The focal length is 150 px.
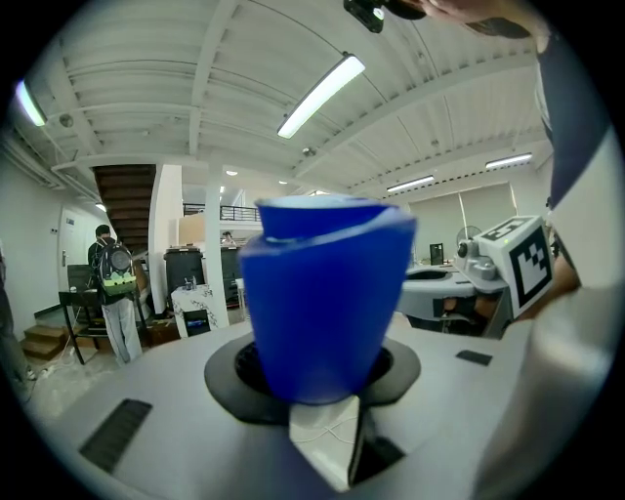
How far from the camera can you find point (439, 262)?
11.177 ft

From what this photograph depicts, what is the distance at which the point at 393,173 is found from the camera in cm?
304.3

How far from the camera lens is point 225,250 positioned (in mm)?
2177

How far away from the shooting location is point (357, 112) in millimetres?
1472

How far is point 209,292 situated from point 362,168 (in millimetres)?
3547

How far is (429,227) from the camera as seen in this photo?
4.033 meters

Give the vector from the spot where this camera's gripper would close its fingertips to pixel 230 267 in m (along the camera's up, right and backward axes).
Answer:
(-0.333, -1.310, -2.119)

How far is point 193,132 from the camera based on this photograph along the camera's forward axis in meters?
1.265

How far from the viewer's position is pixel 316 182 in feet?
10.543

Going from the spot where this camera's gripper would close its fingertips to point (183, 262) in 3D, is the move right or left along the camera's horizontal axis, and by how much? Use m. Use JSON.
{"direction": "left", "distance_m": 1.887}

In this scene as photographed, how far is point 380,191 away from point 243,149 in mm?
4054

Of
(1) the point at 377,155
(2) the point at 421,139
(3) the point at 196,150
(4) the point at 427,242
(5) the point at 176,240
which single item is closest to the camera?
(3) the point at 196,150

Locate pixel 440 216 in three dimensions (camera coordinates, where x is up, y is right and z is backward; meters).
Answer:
(0.868, 4.139, -3.728)

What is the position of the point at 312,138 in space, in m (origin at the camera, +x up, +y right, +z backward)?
(1.627, 0.040, -1.984)

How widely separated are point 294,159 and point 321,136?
0.748 meters

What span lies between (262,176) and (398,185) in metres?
3.176

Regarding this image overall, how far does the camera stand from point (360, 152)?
93.64 inches

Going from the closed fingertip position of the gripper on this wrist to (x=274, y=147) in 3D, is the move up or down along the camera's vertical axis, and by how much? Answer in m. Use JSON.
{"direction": "up", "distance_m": 1.620}

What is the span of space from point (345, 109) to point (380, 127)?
0.647 m

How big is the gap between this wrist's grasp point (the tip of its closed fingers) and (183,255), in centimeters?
251.9

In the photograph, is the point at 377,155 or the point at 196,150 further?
the point at 377,155

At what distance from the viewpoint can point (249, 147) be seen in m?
2.036

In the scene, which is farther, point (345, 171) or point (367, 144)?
point (345, 171)

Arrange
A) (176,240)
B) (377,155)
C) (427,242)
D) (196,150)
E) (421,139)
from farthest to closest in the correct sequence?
(427,242) > (176,240) > (377,155) > (421,139) > (196,150)

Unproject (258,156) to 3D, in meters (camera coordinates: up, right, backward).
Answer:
(1.543, -0.922, -2.310)

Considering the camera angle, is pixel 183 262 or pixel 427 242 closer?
pixel 183 262

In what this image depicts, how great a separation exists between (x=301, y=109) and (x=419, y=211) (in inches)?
190.69
